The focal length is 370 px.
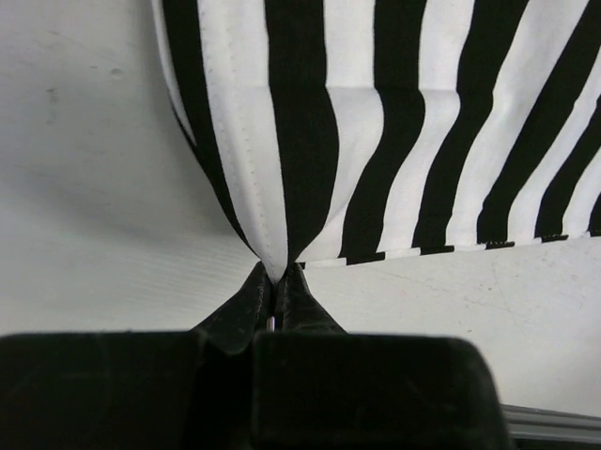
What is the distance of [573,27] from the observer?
0.140 meters

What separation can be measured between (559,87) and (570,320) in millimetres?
198

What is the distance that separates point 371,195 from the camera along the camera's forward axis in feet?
0.523

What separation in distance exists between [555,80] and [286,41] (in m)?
0.115

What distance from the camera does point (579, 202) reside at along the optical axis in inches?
7.67

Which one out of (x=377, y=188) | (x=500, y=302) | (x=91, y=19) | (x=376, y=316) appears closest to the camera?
(x=91, y=19)

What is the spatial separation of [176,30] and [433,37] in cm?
8.8

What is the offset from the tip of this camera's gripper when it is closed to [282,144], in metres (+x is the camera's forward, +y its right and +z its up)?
(-0.014, 0.001, 0.048)

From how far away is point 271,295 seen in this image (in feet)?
0.346

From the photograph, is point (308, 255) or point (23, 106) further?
point (308, 255)

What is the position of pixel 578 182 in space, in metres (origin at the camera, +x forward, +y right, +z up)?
(0.187, 0.146, 0.024)

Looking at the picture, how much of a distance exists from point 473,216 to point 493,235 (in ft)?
0.073

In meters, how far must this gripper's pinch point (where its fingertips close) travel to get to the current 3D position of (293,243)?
0.012

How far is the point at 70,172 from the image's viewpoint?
0.428 feet

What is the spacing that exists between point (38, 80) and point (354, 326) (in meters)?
0.186

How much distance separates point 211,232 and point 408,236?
0.310 ft

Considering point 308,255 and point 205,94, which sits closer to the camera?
point 205,94

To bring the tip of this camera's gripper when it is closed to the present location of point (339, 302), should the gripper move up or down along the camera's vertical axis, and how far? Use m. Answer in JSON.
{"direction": "down", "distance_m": 0.024}

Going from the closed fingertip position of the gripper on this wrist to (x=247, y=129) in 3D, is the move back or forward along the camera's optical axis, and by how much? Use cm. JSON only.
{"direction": "back", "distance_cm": 1.8}

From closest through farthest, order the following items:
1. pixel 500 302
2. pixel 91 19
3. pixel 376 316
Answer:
1. pixel 91 19
2. pixel 376 316
3. pixel 500 302

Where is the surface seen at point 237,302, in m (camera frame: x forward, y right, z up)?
(0.099, -0.015, -0.020)

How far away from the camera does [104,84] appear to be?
0.117m

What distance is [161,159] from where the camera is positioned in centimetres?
13.5

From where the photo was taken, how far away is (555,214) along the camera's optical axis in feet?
0.643

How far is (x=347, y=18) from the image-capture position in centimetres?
12.1

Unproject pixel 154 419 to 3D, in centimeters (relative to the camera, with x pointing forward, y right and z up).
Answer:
(3.1, -1.2, -1.6)

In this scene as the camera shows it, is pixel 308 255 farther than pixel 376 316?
No
